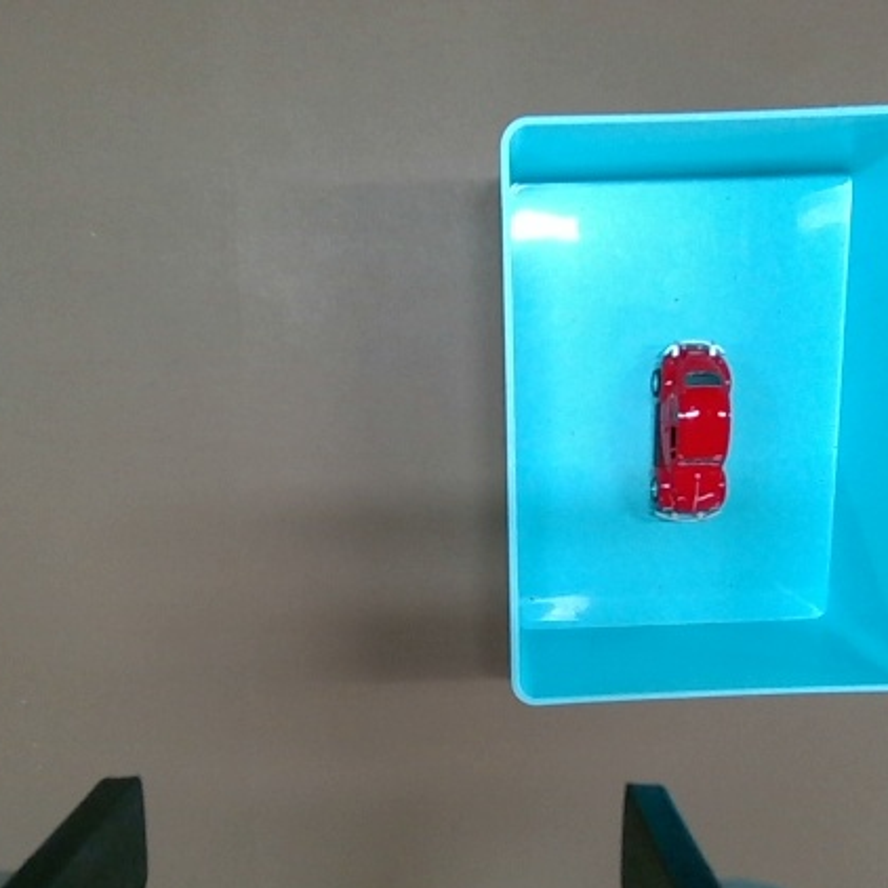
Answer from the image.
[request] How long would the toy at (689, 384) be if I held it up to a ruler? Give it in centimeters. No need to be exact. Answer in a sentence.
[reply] Taking its longest dimension, the toy at (689, 384) measures about 11 centimeters.
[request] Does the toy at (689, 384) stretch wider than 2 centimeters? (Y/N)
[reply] Y
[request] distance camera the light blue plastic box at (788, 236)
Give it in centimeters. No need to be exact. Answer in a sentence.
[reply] The light blue plastic box at (788, 236) has a depth from the camera of 52 centimeters.
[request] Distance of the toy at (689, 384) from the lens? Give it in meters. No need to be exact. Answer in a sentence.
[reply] In this image, the depth of the toy at (689, 384) is roughly 0.50 meters.
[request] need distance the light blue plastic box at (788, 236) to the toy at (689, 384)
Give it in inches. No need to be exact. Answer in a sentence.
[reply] A straight line from the light blue plastic box at (788, 236) to the toy at (689, 384) would be 5 inches long.
